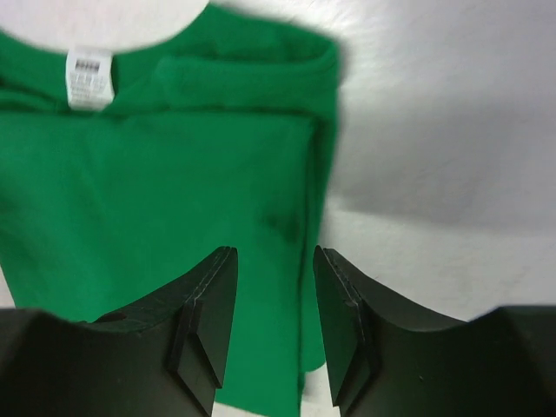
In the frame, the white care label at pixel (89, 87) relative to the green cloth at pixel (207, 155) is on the left.
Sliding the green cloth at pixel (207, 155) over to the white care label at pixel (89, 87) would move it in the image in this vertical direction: up.
